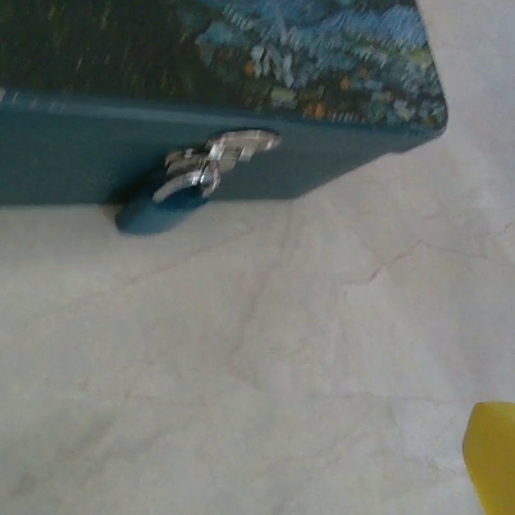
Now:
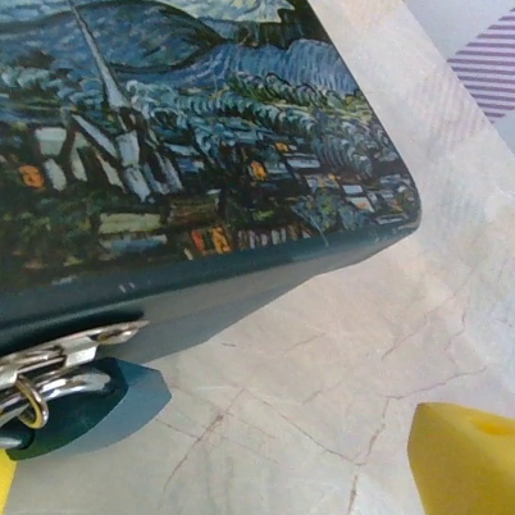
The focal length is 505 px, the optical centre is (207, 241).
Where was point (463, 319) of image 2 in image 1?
[505, 227]
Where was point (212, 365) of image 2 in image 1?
hidden
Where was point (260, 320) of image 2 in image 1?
hidden
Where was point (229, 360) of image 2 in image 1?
hidden
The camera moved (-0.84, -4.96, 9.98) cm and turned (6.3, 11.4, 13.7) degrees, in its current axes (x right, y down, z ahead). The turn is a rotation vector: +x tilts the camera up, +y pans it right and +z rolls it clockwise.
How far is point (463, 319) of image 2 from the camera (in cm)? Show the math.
In image 1: (505, 227)
Lens distortion: small
Without the rotation = (505, 227) rotated by (-6.3, -11.4, -13.7) degrees = (378, 228)
Disparity in y = 228 - 319 = -91 px
Pixels from centre = 228 - 241 = -13 px
Depth = (focal length * move down - pixels from centre * move ahead) / disparity = (505 * (-4.96) - (-13) * 9.98) / (-91) = (-2504.8 - (-129.74)) / (-91) = -2375.06 / (-91) = 26.1 cm
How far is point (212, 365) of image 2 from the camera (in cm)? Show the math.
In image 1: hidden, so can't triangulate
Depth by eye ≈ 14.9 cm
